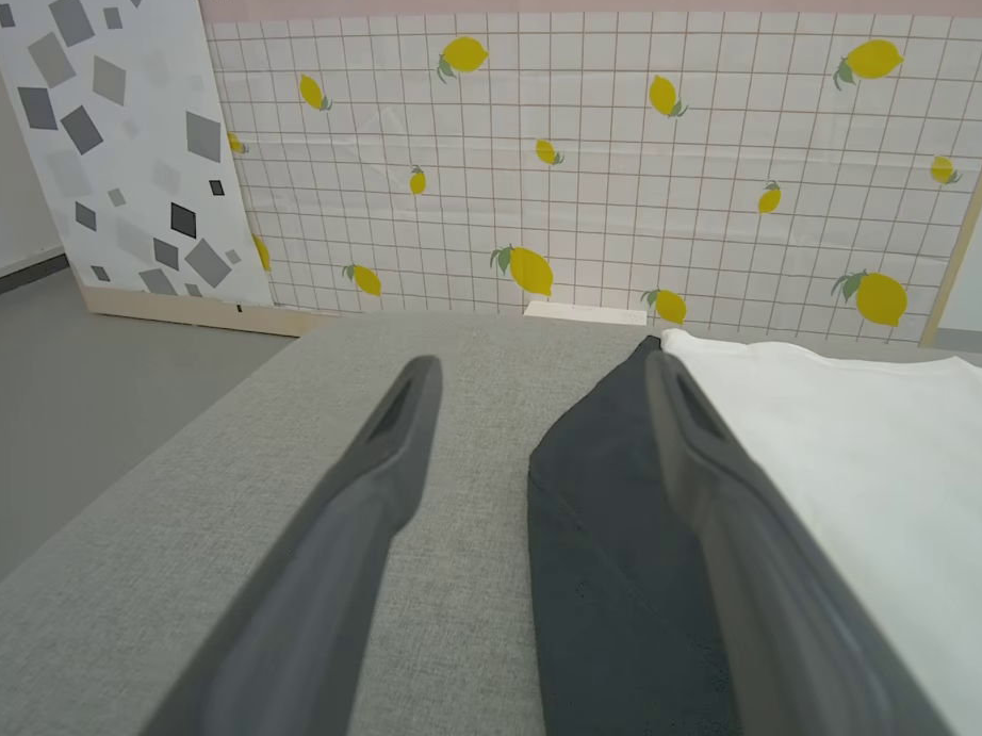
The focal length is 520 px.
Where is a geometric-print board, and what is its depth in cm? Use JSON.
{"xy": [403, 180], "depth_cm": 93.8}
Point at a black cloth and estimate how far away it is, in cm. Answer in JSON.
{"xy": [635, 679], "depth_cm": 18.1}
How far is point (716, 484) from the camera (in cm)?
8.0
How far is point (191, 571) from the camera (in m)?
0.242
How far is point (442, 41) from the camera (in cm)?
81.8
